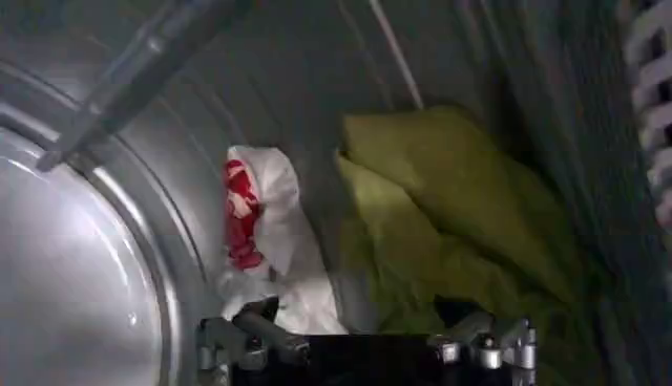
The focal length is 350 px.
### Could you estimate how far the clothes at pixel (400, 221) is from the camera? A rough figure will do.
21 centimetres

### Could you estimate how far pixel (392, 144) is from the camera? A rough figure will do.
21 centimetres

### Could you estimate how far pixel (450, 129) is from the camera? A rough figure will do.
20 centimetres

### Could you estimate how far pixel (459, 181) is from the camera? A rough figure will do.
20 centimetres

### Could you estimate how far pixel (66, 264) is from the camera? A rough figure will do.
31 centimetres

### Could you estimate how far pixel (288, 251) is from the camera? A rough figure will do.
26 centimetres

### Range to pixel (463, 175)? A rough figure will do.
20 centimetres

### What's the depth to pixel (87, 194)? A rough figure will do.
30 centimetres

